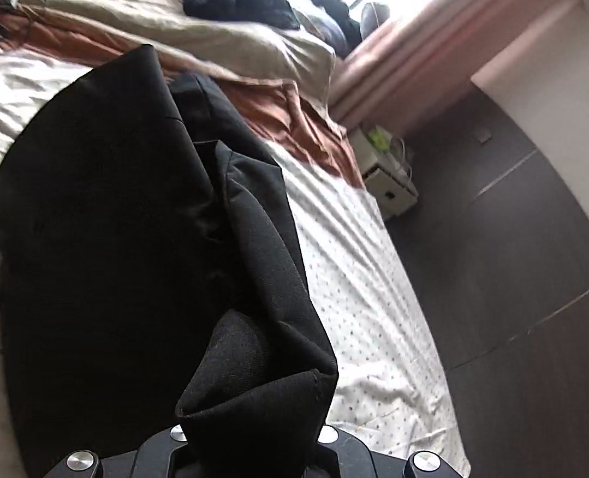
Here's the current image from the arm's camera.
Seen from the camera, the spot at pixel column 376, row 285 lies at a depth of 74.9 cm.
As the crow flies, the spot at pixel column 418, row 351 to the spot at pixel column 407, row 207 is 130.6 cm.
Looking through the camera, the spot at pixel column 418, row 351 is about 72.3 cm away.
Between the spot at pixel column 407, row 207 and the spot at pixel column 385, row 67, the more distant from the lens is the spot at pixel column 407, row 207.
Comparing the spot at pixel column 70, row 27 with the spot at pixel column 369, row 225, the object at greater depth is the spot at pixel column 369, row 225.
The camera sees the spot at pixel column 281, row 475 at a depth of 6.6 cm.
